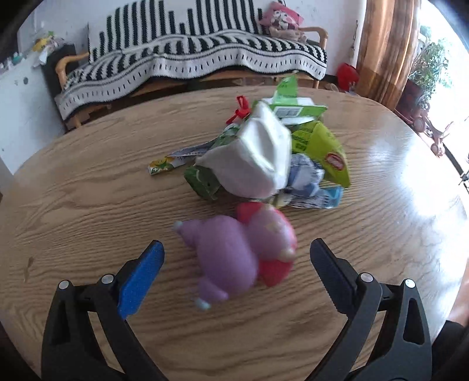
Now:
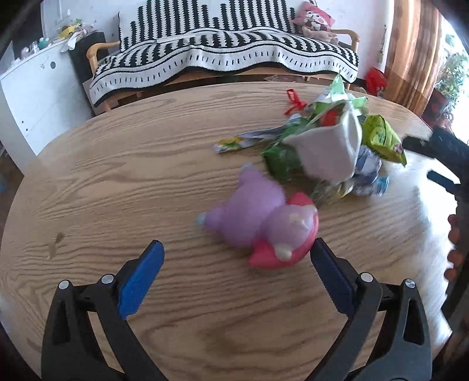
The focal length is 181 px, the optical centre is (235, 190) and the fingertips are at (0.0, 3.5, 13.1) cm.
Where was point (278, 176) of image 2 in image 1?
[203, 196]
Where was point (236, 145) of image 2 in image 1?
[168, 165]
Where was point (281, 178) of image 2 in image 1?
[206, 198]
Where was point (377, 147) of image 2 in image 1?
[316, 155]
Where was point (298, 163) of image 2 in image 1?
[217, 182]
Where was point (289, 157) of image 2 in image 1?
[205, 177]
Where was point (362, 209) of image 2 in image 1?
[317, 219]
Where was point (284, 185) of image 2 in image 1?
[214, 204]
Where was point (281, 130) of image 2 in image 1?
[211, 145]
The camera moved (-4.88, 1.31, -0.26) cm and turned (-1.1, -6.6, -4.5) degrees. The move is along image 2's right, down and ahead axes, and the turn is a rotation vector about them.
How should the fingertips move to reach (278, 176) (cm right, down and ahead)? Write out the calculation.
In image 1: (203, 196)
Lens distortion: small
Without the rotation = (203, 196) rotated by (1.1, 6.6, 4.5) degrees = (224, 191)
Shift in x = 224 - 278 = -54 px
Pixels from centre = 224 - 235 = -11 px
Depth = (focal length · move right - pixels from centre · move ahead) / shift = (181 · (-4.88) - (-11) · (-0.26)) / (-54) = (-883.28 - 2.86) / (-54) = -886.14 / (-54) = 16.4 cm
Right of the camera ≈ 4.1 cm
Down from the camera ≈ -1.3 cm
From the fingertips = (right, down, depth) - fingertips = (4.1, -1.3, 16.4) - (0.0, 3.5, 13.1) = (4.1, -4.8, 3.3) cm
Would the fingertips close on that exact spot? no
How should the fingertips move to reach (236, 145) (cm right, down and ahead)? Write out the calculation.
In image 1: (168, 165)
Lens distortion: too large to triangulate
Depth by eye ≈ 18.8 cm
Right of the camera ≈ 0.2 cm
Down from the camera ≈ -4.8 cm
From the fingertips = (right, down, depth) - fingertips = (0.2, -4.8, 18.8) - (0.0, 3.5, 13.1) = (0.2, -8.3, 5.7) cm
Would the fingertips close on that exact spot? no
